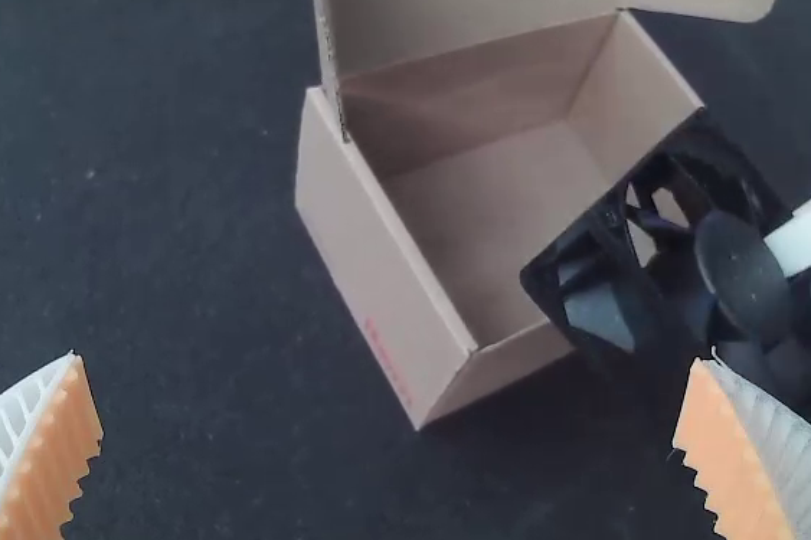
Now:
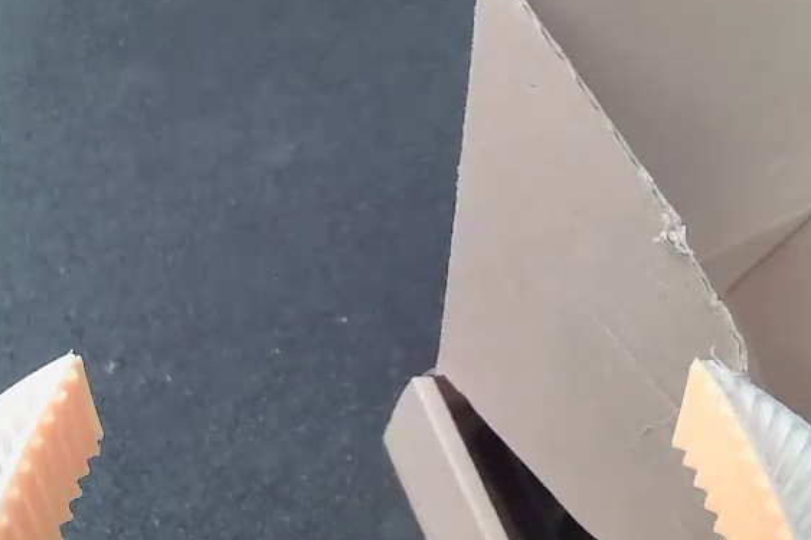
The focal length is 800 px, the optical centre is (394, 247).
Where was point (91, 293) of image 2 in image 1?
[75, 126]
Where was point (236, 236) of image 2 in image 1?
[184, 83]
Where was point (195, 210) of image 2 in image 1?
[153, 69]
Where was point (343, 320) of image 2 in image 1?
[265, 133]
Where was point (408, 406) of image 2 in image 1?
[311, 127]
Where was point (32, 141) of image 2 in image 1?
[27, 35]
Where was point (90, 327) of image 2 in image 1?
[74, 148]
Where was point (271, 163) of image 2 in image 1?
[209, 37]
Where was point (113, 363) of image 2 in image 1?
[92, 170]
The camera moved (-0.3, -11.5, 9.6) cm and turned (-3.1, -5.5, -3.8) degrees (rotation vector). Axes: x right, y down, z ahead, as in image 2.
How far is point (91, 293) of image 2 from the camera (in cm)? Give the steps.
Match in image 1: (75, 126)
Lens distortion: too large to triangulate
Depth ≈ 30.4 cm
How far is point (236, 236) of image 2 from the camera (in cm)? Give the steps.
Match in image 1: (184, 83)
Lens distortion: too large to triangulate
Depth ≈ 32.4 cm
